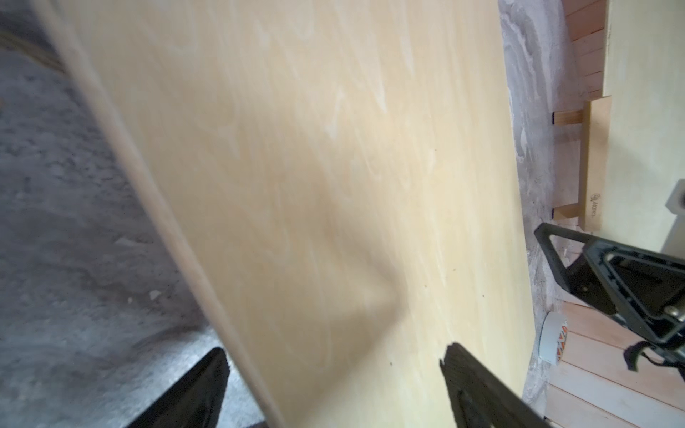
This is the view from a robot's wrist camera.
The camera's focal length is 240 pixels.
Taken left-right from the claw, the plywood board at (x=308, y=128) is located 1.0 cm to the left.
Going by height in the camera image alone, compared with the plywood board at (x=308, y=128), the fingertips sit lower.
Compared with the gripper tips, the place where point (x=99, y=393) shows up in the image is lower.
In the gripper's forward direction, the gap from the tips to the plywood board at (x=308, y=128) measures 2.4 cm.
